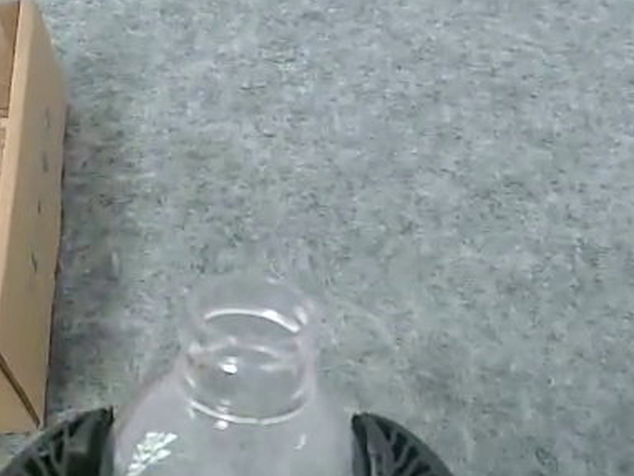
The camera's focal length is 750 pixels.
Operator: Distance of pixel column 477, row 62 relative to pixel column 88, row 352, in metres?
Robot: Roughly 0.216m.
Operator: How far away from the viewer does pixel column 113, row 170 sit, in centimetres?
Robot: Roughly 31.1cm.
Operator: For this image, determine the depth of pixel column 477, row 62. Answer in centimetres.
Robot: Roughly 35.4cm.
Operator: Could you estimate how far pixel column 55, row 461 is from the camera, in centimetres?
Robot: Roughly 10.8cm.
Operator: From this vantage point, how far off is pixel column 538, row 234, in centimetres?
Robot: Roughly 29.5cm.
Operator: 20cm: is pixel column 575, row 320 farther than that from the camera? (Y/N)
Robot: Y.
